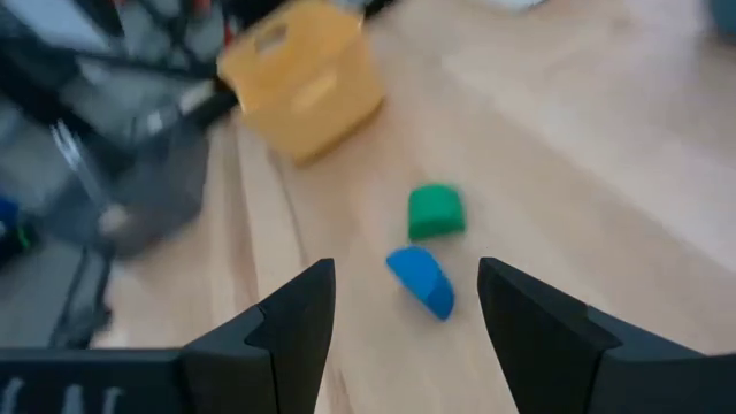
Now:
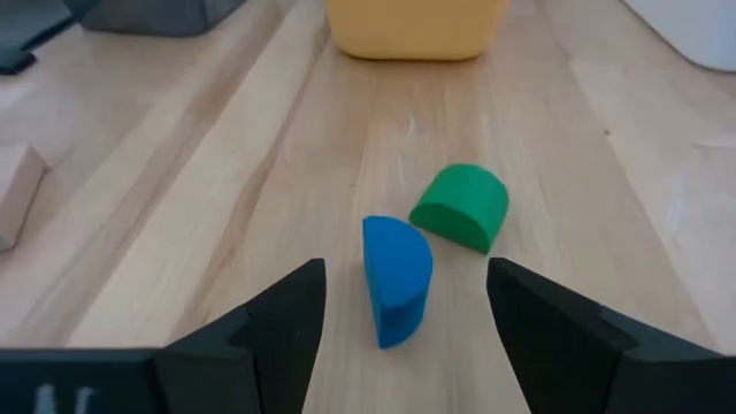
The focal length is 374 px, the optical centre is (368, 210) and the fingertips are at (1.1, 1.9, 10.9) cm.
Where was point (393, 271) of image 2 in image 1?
[419, 277]
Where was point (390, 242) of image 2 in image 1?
[407, 263]
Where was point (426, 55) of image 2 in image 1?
[350, 126]
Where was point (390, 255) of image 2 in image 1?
[412, 270]
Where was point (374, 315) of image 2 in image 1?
[426, 307]
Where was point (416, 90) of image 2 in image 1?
[361, 153]
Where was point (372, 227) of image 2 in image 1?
[393, 262]
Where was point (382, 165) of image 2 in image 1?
[373, 215]
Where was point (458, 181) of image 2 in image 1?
[422, 200]
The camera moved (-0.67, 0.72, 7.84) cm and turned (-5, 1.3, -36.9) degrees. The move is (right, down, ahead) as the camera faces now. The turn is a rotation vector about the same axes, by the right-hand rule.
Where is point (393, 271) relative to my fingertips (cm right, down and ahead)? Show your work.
Match in image 1: (419, 277)
Lens distortion: small, but there's too little parallax to triangulate reliably
Depth by eye ≈ 11.9 cm
Right of the camera = (x - centre x) · depth / focal length = (393 - 368) · 11.9 / 374 = 0.8 cm
Down from the camera = (y - centre y) · depth / focal length = (271 - 210) · 11.9 / 374 = 1.9 cm
From the fingertips = (right, down, depth) - fingertips = (0.8, 1.9, 11.9) - (1.1, 1.9, 10.9) = (-0.3, 0.0, 1.0) cm
Between the fingers? maybe
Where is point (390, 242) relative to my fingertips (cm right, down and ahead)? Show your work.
Match in image 1: (407, 263)
Lens distortion: small
Without the rotation = (407, 263) rotated by (5, -1.3, 36.9) degrees = (370, 242)
Shift in x = 370 - 390 = -20 px
Pixels from centre = 370 - 368 = 2 px
Depth = (focal length · move right - pixels from centre · move ahead) / shift = (374 · (-0.67) - 2 · 7.84) / (-20) = (-250.58 - 15.68) / (-20) = -266.26 / (-20) = 13.3 cm
Right of the camera = (x - centre x) · depth / focal length = (390 - 368) · 13.3 / 374 = 0.8 cm
Down from the camera = (y - centre y) · depth / focal length = (242 - 210) · 13.3 / 374 = 1.1 cm
From the fingertips = (right, down, depth) - fingertips = (0.8, 1.1, 13.3) - (1.1, 1.9, 10.9) = (-0.3, -0.8, 2.4) cm
Between the fingers? no
